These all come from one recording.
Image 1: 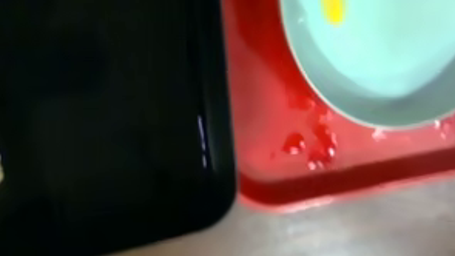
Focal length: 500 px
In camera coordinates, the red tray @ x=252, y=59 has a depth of 30.3 cm.
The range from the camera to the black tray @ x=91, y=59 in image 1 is 26.9 cm.
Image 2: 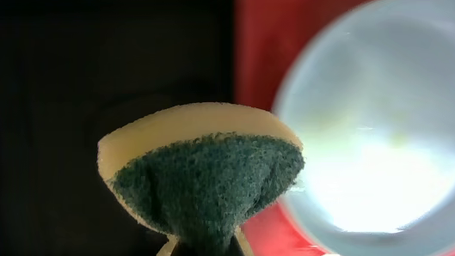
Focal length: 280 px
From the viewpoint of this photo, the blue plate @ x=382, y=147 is 21.2 cm away.
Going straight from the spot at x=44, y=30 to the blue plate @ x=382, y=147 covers 24.8 cm.
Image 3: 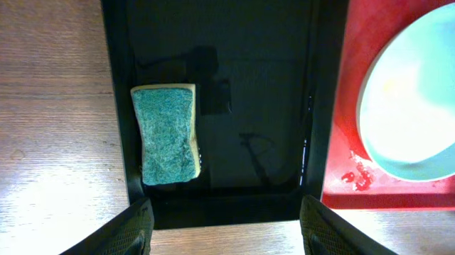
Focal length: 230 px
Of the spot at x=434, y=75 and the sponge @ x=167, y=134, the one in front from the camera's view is the sponge @ x=167, y=134.
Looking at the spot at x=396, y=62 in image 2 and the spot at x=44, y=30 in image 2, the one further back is the spot at x=396, y=62 in image 2.
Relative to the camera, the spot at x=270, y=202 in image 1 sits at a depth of 32.6 cm.
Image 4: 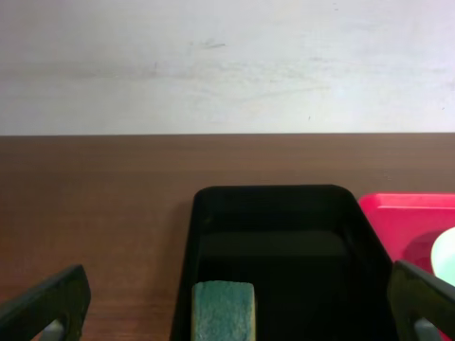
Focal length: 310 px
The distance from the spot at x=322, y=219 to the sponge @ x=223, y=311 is 19.0 cm.
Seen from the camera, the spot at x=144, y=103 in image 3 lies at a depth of 19.5 cm.
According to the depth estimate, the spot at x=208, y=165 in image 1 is 30.2 cm from the camera.
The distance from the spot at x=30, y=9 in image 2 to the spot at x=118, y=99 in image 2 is 7.7 cm.
